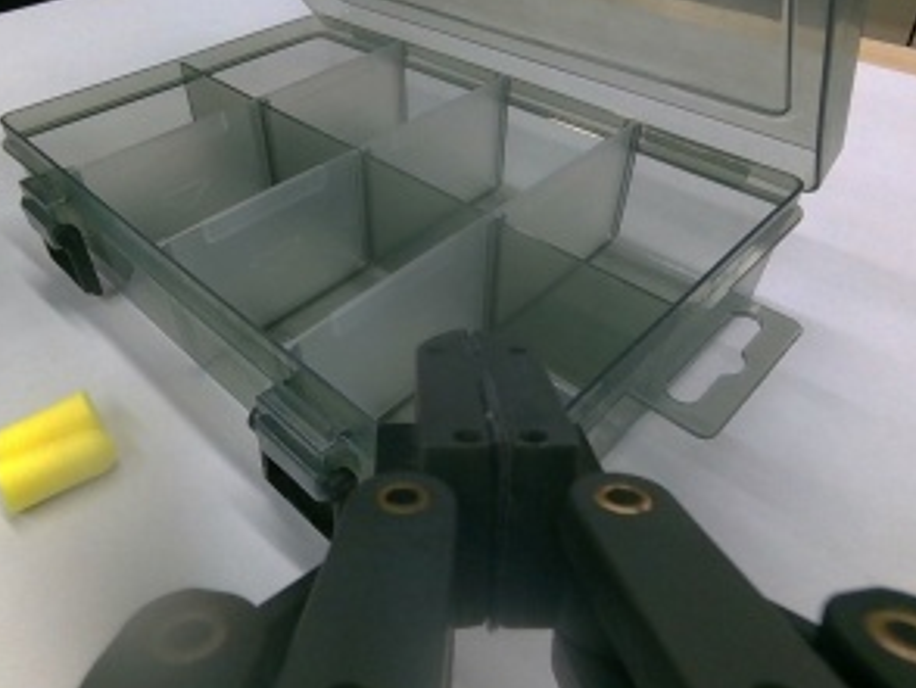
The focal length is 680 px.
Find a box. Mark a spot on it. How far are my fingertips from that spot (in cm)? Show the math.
Where the fingertips would meet: at (464, 387), depth ≈ 11.2 cm
Box: at (506, 154), depth ≈ 23.0 cm
Ahead = object depth - fingertip depth = 23.0 - 11.2 = 11.8 cm
Right of the fingertips ≈ 2.4 cm
Down from the fingertips ≈ -7.2 cm
Total distance = √(ahead² + right² + down²) = √(11.8² + 2.4² + (-7.2)²) = 14.0 cm
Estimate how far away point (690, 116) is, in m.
0.176
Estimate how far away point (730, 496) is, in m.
0.151
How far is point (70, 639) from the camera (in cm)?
13.1
